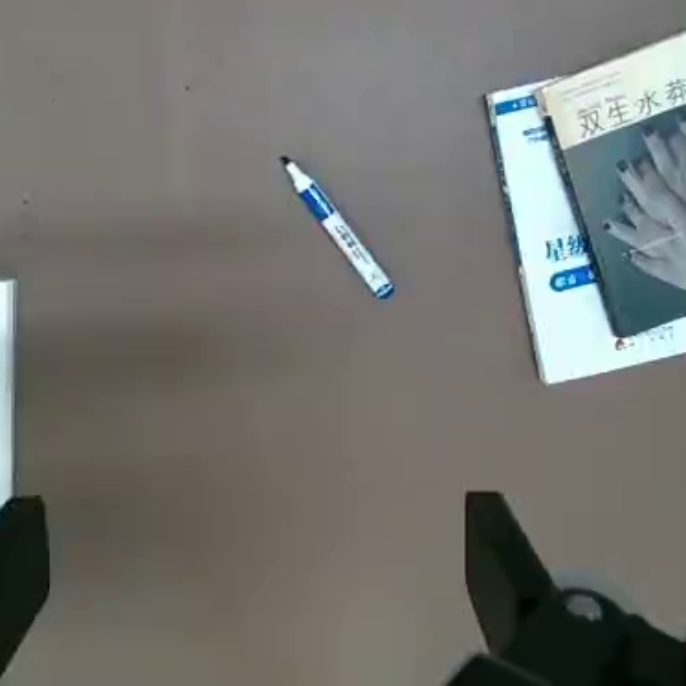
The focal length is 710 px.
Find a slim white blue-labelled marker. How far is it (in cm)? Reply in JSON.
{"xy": [312, 195], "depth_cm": 54.7}
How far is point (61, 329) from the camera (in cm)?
56.8
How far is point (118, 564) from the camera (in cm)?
59.8
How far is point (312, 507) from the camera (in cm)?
59.5
